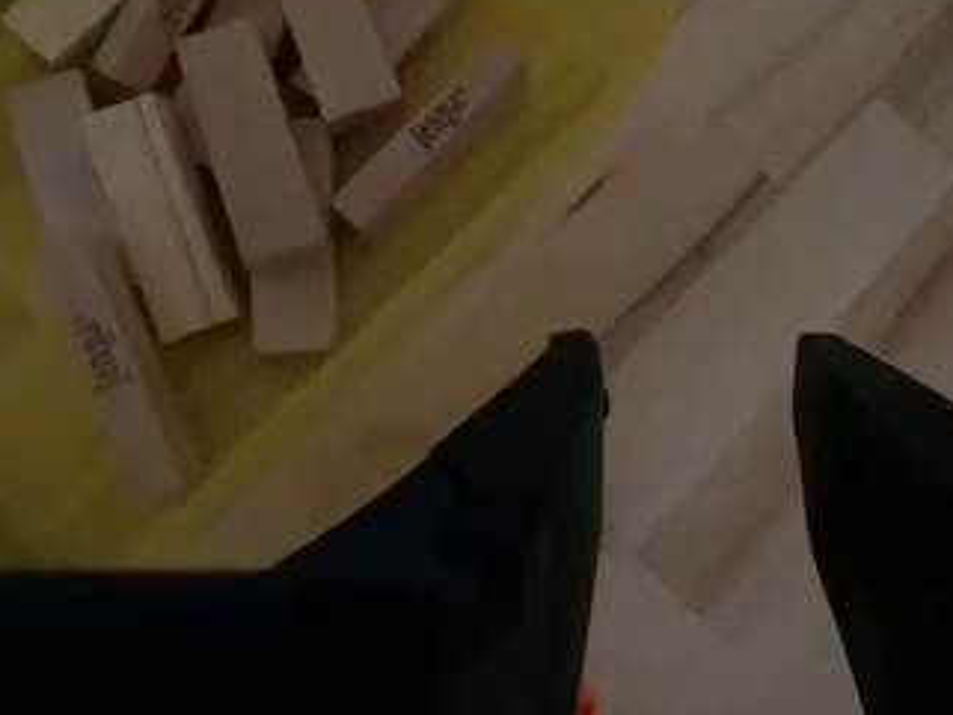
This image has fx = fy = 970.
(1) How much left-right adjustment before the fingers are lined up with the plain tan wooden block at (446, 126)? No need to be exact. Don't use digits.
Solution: Seven centimetres left
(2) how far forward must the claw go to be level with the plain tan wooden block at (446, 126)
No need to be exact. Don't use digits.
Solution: Twenty centimetres
